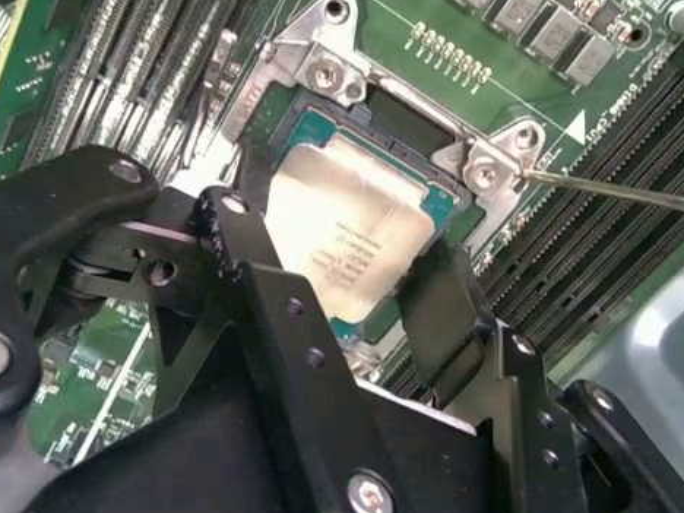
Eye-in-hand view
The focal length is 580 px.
Question: How far does the camera sit from pixel (x=161, y=326)?
(1) 0.06 m
(2) 0.10 m
Answer: 2

Question: please estimate depth for pixel (x=281, y=295)
(1) 0.09 m
(2) 0.05 m
Answer: 1

Question: Which is the more faraway one, pixel (x=8, y=357) or pixel (x=491, y=189)?
(1) pixel (x=8, y=357)
(2) pixel (x=491, y=189)
Answer: 2

